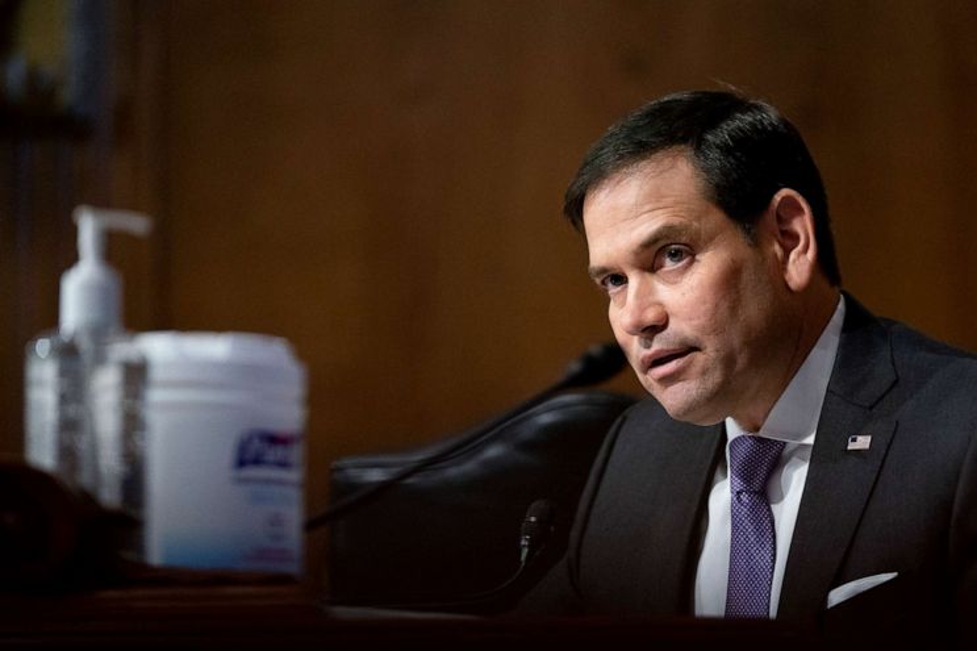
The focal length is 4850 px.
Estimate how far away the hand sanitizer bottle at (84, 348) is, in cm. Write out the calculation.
Edge pixels: (105, 208), (50, 474)
Real span parallel to the image plane: about 19.4 cm
Span in pixels = sqrt((105 - 50)^2 + (474 - 208)^2) = 272 px
Depth = focal length * real span / span in pixels = 4850 * 19.4 / 272 = 345.9 cm
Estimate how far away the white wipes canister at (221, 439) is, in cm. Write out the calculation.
Edge pixels: (221, 332), (221, 569)
Real span parallel to the image plane: about 16.6 cm
Span in pixels = 569 - 332 = 237 px
Depth = focal length * real span / span in pixels = 4850 * 16.6 / 237 = 339.7 cm
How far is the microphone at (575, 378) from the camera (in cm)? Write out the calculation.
Edge pixels: (309, 517), (624, 354)
Real span parallel to the image plane: about 24.8 cm
Span in pixels = sqrt((624 - 309)^2 + (517 - 354)^2) = 355 px
Depth = focal length * real span / span in pixels = 4850 * 24.8 / 355 = 338.8 cm
